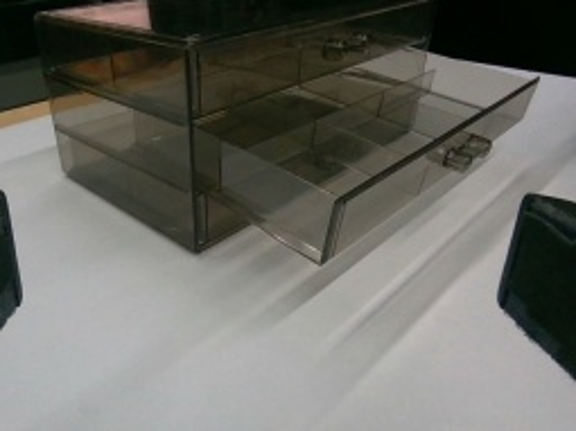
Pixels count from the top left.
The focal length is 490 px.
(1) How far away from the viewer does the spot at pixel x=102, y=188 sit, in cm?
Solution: I'd estimate 28.6 cm.
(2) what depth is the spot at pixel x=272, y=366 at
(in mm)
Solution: It's about 191 mm away.
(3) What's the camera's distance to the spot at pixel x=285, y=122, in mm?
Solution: Roughly 269 mm.
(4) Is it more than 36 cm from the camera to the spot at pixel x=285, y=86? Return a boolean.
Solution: false
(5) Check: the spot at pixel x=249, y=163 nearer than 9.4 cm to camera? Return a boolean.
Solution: false
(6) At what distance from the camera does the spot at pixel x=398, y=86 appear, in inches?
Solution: It's roughly 14.1 in from the lens.
